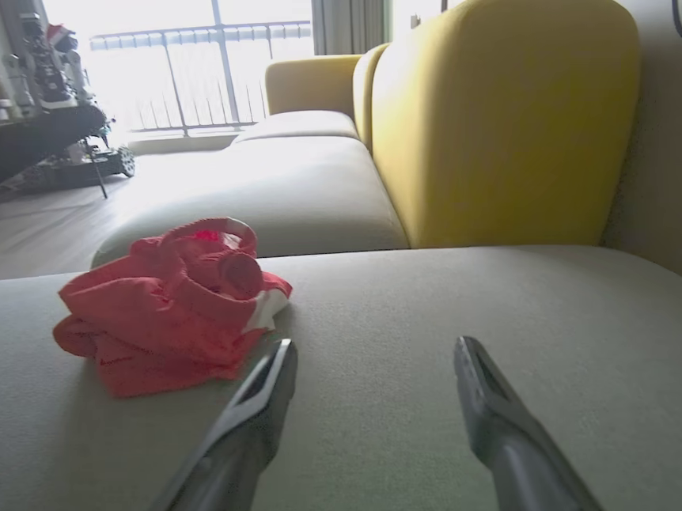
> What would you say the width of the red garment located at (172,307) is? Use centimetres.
12.5 cm.
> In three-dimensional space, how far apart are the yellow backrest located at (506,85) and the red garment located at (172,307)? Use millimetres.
485 mm.
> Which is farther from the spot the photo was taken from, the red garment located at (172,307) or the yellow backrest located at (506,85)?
The yellow backrest.
